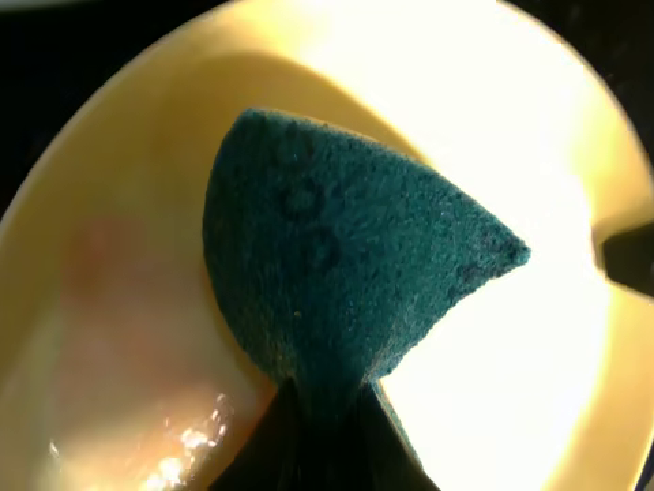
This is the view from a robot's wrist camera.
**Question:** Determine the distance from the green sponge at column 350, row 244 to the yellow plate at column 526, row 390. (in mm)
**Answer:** It comes to 104 millimetres.

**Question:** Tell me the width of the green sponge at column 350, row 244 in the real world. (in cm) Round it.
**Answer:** Somewhere near 5 centimetres.

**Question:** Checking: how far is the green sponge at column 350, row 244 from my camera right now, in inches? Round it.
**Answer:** Its depth is about 3 inches.

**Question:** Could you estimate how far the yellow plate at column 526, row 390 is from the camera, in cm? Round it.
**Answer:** 15 centimetres, roughly.

